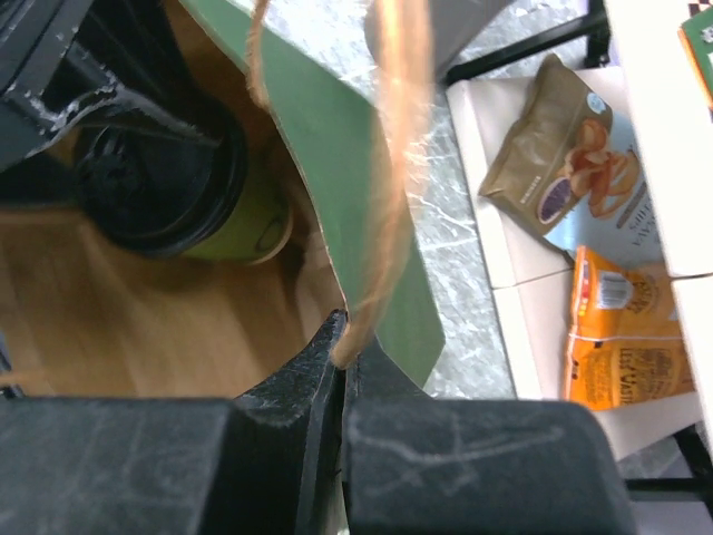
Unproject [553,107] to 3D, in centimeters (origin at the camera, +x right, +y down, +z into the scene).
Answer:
(20.4, -17.0, 47.2)

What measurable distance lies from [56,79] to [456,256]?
0.422m

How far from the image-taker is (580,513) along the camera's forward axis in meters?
0.029

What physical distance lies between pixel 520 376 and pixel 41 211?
0.451 meters

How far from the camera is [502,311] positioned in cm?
48.3

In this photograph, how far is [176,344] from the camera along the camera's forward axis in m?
0.259

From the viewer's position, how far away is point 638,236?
1.657 ft

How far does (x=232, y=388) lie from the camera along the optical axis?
280 millimetres

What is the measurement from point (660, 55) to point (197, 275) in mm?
339

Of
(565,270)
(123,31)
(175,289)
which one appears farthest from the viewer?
(565,270)

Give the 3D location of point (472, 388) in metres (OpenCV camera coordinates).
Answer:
(0.117, 0.135, 0.477)

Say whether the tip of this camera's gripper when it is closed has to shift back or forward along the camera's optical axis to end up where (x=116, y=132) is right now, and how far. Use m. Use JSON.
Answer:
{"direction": "forward", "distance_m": 0.063}

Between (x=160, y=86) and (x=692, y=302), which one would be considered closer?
(x=160, y=86)

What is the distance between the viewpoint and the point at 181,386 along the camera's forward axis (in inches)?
9.77

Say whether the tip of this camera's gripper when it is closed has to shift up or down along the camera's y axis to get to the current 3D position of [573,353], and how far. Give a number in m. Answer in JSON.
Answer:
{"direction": "down", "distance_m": 0.073}

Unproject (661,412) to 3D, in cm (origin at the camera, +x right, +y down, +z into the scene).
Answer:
(35.5, 17.7, 51.9)

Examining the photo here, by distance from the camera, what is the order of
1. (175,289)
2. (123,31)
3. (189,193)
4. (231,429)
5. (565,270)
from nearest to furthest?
(231,429), (123,31), (189,193), (175,289), (565,270)

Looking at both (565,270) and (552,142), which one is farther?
(565,270)

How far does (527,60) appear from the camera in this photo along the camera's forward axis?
1.712ft

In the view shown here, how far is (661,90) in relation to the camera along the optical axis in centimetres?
28.4

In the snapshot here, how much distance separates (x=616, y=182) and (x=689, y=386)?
250 mm

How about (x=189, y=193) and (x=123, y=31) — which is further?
(x=189, y=193)

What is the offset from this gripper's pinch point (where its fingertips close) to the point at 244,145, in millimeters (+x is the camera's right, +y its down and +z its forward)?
(-54, -77, 67)

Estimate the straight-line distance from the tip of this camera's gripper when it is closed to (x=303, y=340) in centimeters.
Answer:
23.3

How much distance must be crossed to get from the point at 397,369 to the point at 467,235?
0.415m

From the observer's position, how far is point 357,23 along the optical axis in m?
0.468

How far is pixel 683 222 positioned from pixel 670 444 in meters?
0.399
